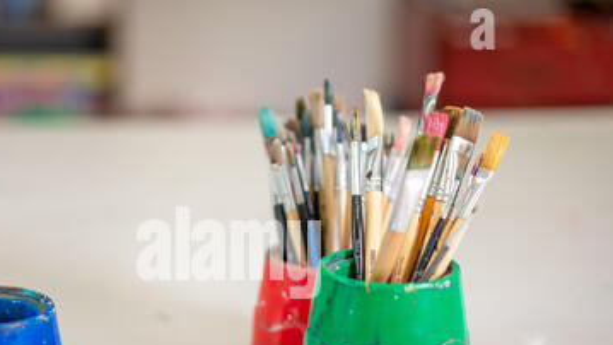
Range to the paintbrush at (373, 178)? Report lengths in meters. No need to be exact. 0.93 meters.
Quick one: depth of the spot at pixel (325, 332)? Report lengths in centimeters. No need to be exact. 93 centimeters.
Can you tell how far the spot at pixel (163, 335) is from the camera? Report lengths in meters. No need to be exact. 1.12 meters.
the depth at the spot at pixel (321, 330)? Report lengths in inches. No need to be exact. 37 inches.
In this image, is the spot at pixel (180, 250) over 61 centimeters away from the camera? Yes.
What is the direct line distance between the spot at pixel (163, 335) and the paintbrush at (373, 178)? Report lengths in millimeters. 248 millimeters.
